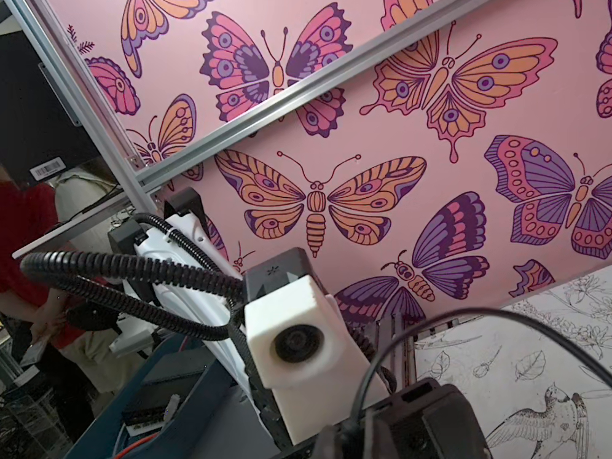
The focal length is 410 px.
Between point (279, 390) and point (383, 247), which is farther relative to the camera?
point (383, 247)

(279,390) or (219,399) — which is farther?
(219,399)

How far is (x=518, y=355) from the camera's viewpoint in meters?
0.490

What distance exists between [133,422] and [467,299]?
61.3 cm

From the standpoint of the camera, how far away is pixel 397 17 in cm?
55.0

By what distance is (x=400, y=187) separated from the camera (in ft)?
2.058

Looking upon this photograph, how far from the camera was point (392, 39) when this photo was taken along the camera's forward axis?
539 millimetres

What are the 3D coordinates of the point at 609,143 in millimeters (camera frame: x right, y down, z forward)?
(431, -114, 540)

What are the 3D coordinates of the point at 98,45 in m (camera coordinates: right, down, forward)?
(-0.310, -0.263, 0.660)

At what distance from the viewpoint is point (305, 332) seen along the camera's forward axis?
0.543 ft

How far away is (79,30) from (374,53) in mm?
448

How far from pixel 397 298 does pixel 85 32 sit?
2.041 ft

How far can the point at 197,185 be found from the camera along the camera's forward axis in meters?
0.704

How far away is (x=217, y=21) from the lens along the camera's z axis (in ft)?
1.992

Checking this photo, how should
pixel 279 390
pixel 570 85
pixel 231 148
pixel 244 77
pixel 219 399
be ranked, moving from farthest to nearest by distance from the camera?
pixel 219 399 → pixel 231 148 → pixel 244 77 → pixel 570 85 → pixel 279 390

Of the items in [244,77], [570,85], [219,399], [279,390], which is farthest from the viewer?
[219,399]

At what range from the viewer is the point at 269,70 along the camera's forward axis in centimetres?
61.4

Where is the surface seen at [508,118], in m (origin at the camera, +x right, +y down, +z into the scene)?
(0.290, -0.148, 0.558)

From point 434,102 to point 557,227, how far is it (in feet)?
0.855

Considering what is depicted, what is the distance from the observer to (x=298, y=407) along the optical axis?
0.638ft

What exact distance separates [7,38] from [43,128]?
0.458ft

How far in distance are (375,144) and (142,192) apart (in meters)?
0.381

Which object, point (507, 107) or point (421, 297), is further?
point (421, 297)
